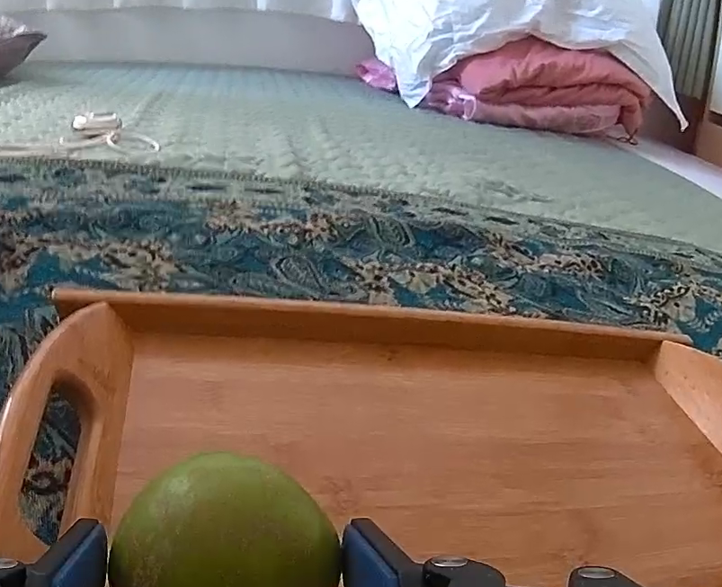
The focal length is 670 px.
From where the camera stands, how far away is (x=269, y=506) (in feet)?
0.44

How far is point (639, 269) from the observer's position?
0.56 m

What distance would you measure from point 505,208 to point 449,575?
0.65 m

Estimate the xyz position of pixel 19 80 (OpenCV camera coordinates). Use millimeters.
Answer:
(-644, -438, 1148)

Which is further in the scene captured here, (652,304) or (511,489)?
(652,304)

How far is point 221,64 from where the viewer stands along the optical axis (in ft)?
5.22

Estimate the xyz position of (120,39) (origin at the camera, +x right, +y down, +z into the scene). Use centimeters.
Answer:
(-56.3, -64.4, 150.1)

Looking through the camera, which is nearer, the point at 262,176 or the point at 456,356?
the point at 456,356

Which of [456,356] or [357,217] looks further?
[357,217]

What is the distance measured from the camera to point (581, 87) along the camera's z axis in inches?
52.64

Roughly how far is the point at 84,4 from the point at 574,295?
4.706 ft

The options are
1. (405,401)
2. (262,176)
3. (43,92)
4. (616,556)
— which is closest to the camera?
(616,556)

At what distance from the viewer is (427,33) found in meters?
1.32

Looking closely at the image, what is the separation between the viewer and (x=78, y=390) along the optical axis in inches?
9.47

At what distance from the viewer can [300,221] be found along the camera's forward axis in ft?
1.67

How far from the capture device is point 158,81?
4.086ft

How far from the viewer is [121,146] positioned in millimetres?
708

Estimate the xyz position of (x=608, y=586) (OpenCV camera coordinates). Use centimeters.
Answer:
(4.0, 4.3, 9.2)

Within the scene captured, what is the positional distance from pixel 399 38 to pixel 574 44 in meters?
0.38

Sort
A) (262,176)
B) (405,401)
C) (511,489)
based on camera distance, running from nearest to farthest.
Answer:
(511,489)
(405,401)
(262,176)

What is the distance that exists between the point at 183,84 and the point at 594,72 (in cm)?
85.1

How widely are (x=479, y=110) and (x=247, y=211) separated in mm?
910

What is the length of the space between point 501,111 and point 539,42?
199mm
